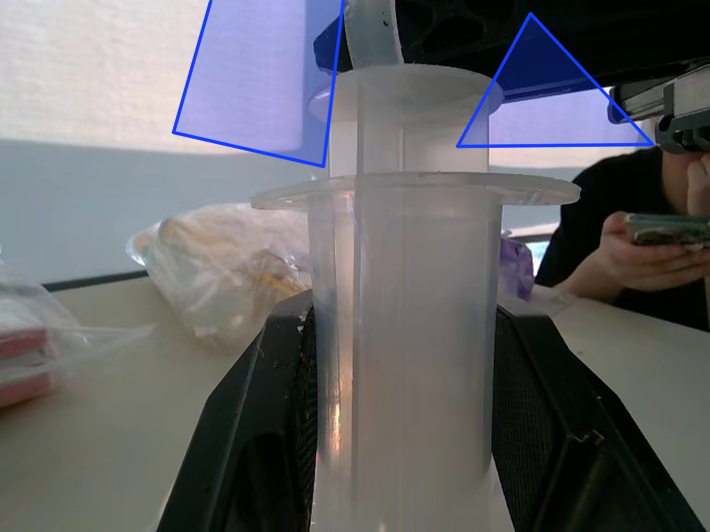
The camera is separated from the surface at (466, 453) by 8.3 centimeters.
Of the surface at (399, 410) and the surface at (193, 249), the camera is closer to the surface at (399, 410).
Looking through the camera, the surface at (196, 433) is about 6.1 centimeters away.
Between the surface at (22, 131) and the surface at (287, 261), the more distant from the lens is the surface at (22, 131).
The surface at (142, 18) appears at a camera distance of 62.1 centimeters.
